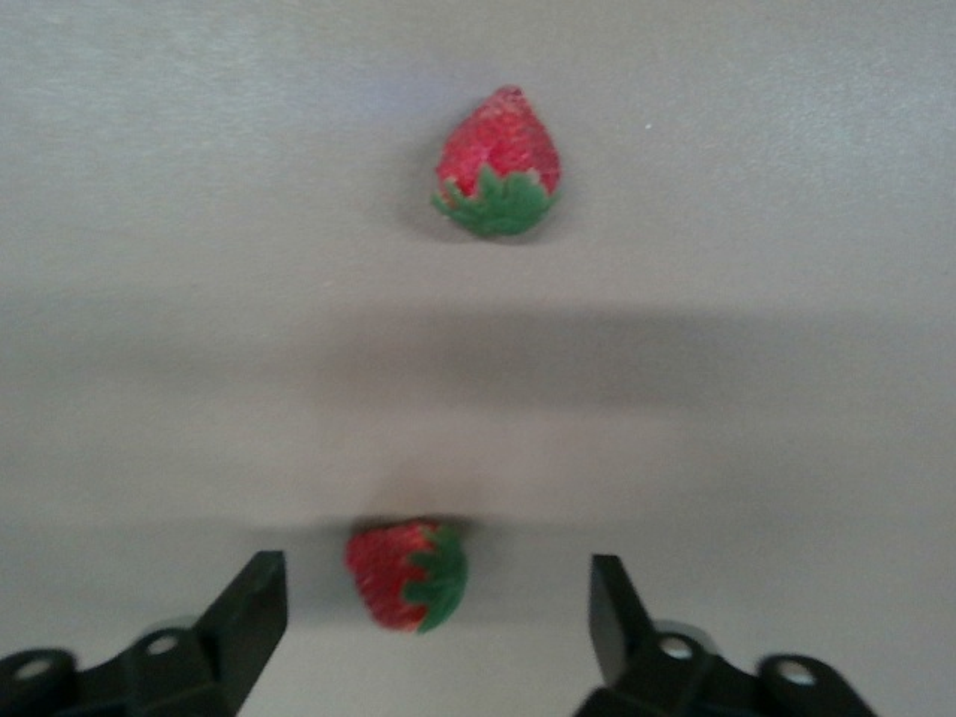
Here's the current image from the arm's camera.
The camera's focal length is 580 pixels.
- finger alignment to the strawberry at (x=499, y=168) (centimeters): 1 to the right, 11 up
